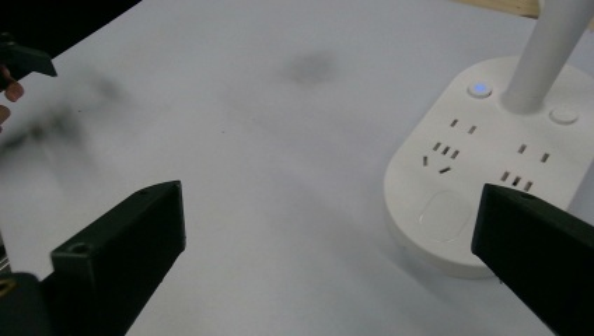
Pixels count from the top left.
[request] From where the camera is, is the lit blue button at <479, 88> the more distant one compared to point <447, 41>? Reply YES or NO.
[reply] NO
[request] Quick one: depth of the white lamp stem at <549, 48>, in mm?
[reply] Somewhere near 166 millimeters.
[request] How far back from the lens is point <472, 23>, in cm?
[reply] Point <472, 23> sits about 30.5 centimeters away.
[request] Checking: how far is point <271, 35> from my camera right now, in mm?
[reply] About 383 millimeters.
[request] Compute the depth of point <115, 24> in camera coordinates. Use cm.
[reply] Its depth is about 52.4 centimeters.
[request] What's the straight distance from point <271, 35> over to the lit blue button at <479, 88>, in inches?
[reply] About 10.1 inches.
